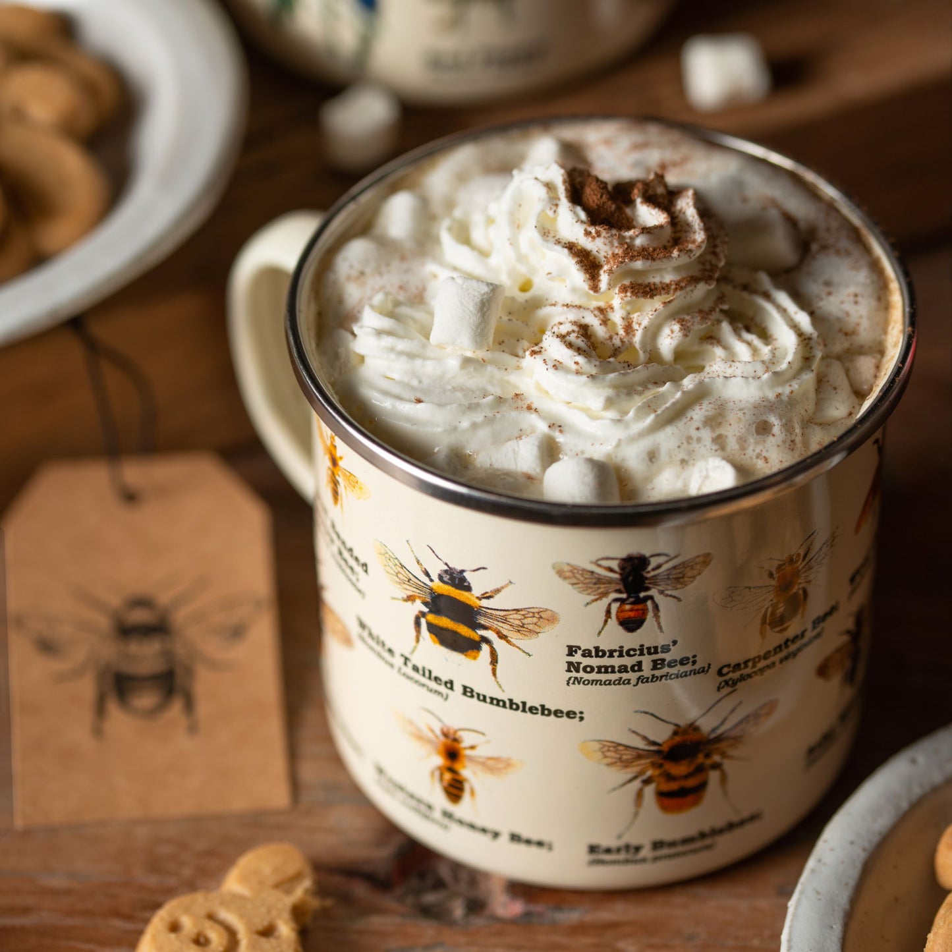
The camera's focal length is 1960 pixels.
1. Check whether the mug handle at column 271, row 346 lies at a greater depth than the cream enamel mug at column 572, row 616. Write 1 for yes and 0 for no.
1
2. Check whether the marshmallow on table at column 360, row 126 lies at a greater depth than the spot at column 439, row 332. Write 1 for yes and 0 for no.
1
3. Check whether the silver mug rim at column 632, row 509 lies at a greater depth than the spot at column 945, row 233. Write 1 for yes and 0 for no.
0
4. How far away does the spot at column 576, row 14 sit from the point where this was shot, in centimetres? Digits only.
36.2
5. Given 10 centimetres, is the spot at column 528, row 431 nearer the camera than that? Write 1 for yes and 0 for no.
0
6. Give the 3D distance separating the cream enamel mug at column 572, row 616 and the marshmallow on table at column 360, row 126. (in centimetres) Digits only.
14.5
